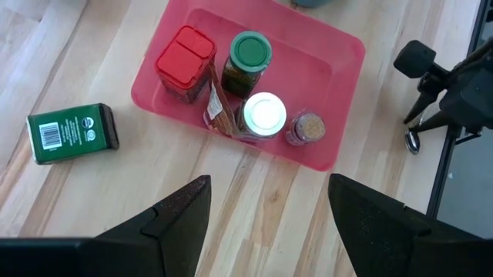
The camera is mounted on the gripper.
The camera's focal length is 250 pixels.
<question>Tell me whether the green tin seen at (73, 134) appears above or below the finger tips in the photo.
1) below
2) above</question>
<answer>2) above</answer>
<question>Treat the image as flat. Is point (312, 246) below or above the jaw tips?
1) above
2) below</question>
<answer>2) below</answer>
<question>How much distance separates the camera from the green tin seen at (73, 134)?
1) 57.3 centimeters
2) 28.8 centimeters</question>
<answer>2) 28.8 centimeters</answer>
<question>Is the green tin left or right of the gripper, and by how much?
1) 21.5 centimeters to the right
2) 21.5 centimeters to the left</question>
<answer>2) 21.5 centimeters to the left</answer>
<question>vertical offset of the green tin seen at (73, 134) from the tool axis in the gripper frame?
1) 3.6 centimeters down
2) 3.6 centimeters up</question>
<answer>1) 3.6 centimeters down</answer>
